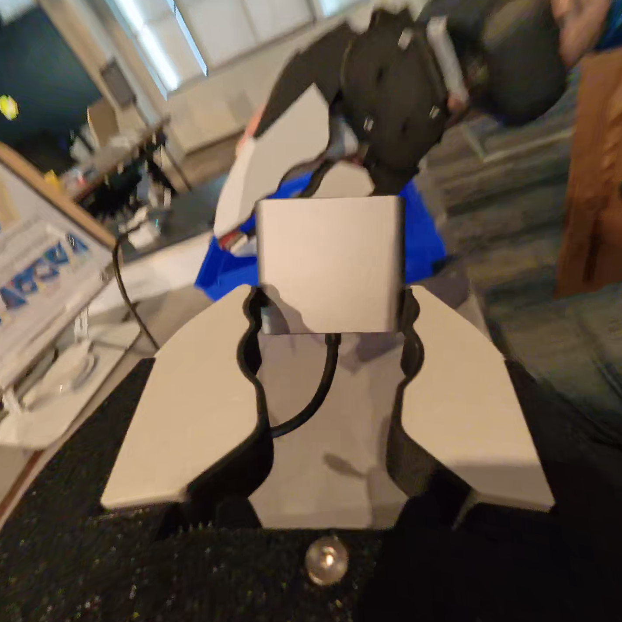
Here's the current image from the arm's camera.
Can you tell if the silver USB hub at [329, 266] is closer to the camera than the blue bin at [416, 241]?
Yes.
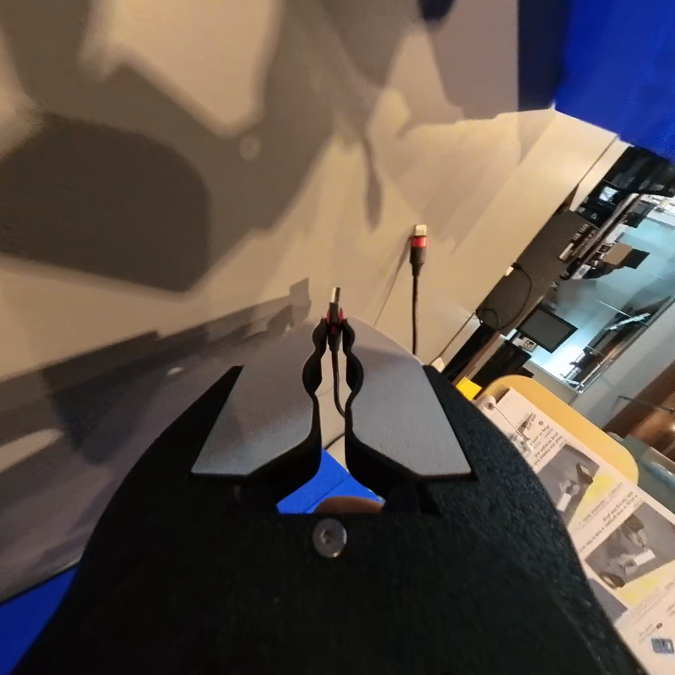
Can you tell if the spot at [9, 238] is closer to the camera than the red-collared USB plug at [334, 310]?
Yes.
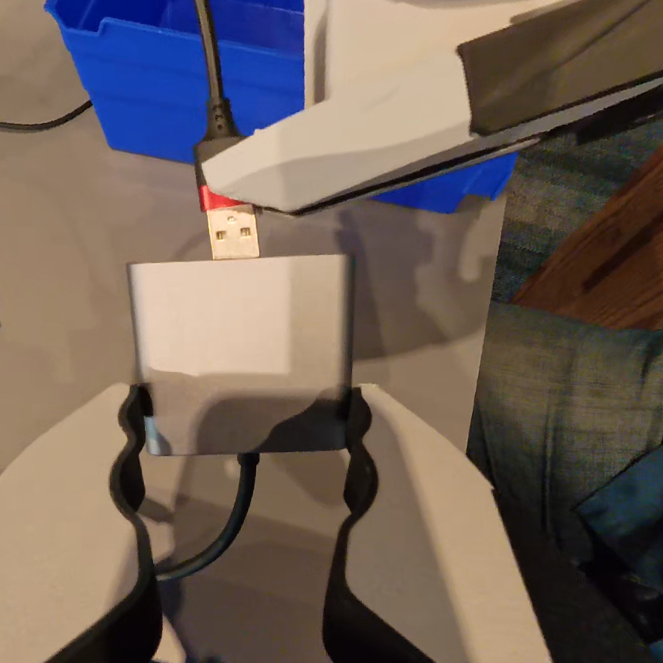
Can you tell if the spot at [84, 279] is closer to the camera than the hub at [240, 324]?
No.
